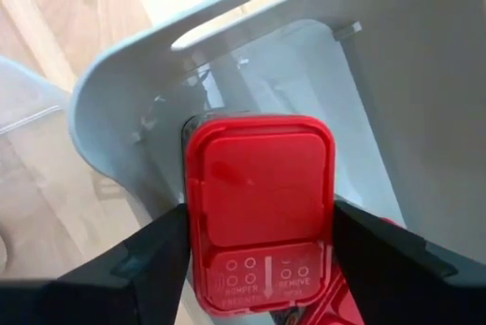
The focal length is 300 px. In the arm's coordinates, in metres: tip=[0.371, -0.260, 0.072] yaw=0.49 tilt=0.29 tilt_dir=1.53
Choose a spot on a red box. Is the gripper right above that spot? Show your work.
Red box: pixel (259, 202)
Spot straight below the gripper: (256, 221)
Offset right in the image ≈ -0.003 m
Offset up in the image ≈ 0.011 m
Image right, in the arm's axes = (cos(yaw), sin(yaw)) = (cos(0.49), sin(0.49)) = (0.882, 0.471)
Image up, in the arm's axes = (-sin(yaw), cos(yaw)) = (-0.471, 0.882)
Move = offset right × image right + offset up × image up = -0.003 × (0.882, 0.471) + 0.011 × (-0.471, 0.882) = (-0.008, 0.008) m
Goal = tip + move = (0.371, -0.260) + (-0.008, 0.008) = (0.363, -0.252) m
Distance to move = √((-0.008)² + 0.008²) = 0.011 m
Lined up (within 0.02 m)? 0.011 < 0.02, so yes
